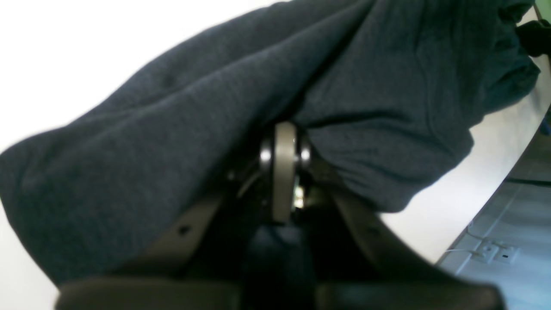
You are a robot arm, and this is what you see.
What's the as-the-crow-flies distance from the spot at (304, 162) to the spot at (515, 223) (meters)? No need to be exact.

2.45 meters or so.

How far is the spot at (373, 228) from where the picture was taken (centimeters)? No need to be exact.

6 centimeters, roughly.

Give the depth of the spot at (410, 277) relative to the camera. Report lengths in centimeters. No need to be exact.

The spot at (410, 277) sits about 5 centimeters away.

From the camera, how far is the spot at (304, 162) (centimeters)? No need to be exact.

Roughly 10 centimeters.

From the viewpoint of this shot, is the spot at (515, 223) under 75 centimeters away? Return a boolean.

false

